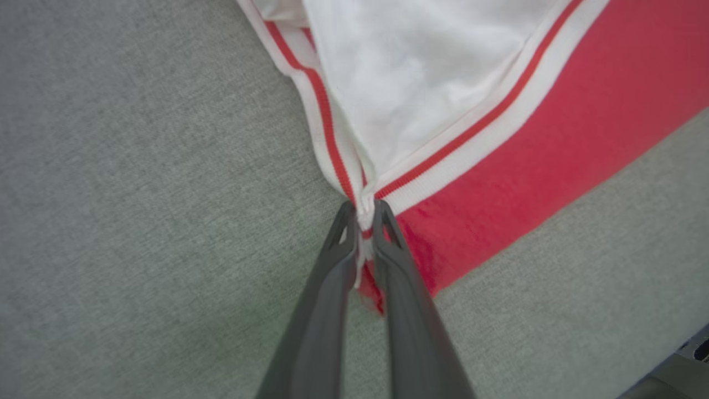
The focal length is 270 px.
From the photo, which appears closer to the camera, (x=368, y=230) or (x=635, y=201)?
(x=368, y=230)

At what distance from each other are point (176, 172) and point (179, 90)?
0.03m

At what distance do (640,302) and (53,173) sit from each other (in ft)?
0.88

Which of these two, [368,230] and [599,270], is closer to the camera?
[368,230]

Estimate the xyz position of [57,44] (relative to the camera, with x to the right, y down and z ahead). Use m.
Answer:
(-0.121, -0.059, 0.102)

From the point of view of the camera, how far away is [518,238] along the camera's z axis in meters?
0.11

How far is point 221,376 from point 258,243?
5.8 centimetres

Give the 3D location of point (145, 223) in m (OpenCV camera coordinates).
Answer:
(-0.082, 0.013, 0.103)

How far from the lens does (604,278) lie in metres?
0.12

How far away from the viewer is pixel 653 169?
0.386 ft

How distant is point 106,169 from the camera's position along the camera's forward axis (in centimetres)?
10.2

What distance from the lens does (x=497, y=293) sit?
0.12 metres

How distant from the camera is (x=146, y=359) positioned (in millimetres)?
105

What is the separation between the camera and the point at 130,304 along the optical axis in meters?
0.10

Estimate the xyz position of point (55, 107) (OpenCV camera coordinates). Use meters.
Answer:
(-0.120, -0.033, 0.101)

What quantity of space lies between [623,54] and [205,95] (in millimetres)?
179

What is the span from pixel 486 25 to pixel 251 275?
136mm

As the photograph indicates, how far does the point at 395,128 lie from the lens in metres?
0.10

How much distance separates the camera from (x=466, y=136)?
110 millimetres

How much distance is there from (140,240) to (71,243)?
0.03m
